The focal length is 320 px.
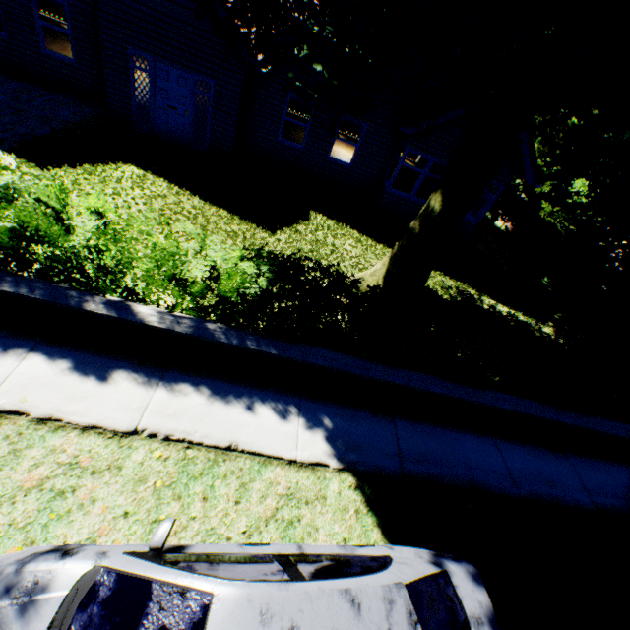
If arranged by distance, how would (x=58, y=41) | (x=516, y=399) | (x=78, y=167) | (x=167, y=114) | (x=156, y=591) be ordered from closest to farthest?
(x=156, y=591) → (x=516, y=399) → (x=78, y=167) → (x=167, y=114) → (x=58, y=41)

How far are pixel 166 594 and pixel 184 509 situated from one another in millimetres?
1614

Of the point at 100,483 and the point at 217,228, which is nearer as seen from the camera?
the point at 100,483

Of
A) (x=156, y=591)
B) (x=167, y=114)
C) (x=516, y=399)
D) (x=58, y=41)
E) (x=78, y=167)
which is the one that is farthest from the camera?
(x=58, y=41)

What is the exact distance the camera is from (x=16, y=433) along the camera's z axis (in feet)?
12.4

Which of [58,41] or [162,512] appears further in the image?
[58,41]

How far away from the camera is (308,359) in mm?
5148

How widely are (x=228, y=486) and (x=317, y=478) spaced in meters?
1.24

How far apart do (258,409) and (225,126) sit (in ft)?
32.9

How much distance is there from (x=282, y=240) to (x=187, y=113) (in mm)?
5968

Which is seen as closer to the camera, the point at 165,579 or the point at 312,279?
the point at 165,579

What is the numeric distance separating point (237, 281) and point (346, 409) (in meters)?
2.89

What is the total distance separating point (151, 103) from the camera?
1037 centimetres

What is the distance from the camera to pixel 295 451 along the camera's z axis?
15.5 feet

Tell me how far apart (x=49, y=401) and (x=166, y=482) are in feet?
6.25

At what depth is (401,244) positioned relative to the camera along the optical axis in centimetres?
700

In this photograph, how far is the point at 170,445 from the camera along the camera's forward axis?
13.9ft

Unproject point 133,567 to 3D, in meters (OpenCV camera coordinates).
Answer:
(-1.40, 1.95, 2.43)

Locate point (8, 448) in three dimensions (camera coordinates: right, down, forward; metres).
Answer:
(-3.55, 1.54, 3.64)

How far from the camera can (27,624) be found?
2.19 m

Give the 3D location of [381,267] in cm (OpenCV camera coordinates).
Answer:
(160, -115, 759)

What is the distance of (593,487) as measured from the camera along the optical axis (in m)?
6.15

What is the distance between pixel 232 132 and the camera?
10883 mm
